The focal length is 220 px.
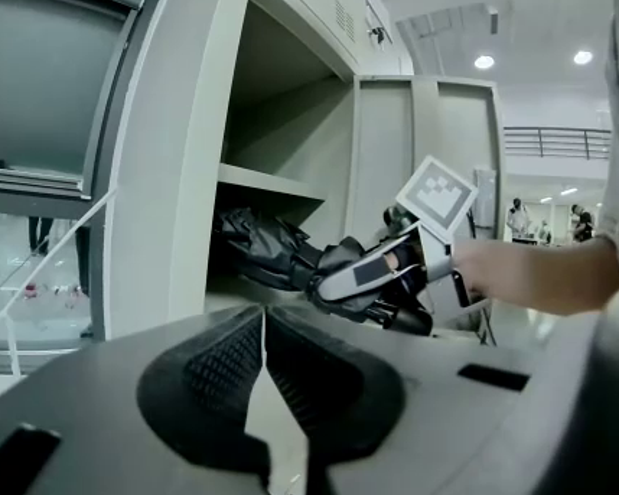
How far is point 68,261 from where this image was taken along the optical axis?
587 mm

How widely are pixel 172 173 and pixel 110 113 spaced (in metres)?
0.691

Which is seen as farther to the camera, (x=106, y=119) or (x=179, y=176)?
(x=106, y=119)

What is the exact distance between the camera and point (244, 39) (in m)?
0.220

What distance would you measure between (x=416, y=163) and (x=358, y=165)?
0.092 meters

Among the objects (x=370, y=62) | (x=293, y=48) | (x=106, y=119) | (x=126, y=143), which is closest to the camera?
(x=293, y=48)

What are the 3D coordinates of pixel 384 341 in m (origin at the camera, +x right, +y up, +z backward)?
(0.027, -0.034, -0.079)

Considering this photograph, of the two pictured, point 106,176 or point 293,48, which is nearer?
point 293,48

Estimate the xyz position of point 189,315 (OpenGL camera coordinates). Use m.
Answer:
(-0.091, -0.058, -0.157)

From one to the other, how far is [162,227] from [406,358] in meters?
0.174

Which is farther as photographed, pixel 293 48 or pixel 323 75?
pixel 323 75

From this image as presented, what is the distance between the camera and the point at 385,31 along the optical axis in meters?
0.449

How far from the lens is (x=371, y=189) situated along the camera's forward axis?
0.353m

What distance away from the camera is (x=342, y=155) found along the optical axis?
36.9cm

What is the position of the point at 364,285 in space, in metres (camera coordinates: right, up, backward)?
(0.055, -0.038, -0.225)

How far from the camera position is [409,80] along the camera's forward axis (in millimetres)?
295

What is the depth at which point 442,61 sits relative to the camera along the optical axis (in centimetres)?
398.3

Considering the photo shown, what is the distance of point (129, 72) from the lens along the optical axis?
0.410 meters

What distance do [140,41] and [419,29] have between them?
5.856 m

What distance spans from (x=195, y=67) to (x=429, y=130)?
1.131 ft

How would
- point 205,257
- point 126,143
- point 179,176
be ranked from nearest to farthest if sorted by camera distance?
point 179,176 → point 205,257 → point 126,143

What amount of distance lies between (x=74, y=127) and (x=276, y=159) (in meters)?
0.721

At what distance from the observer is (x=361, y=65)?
1.077ft
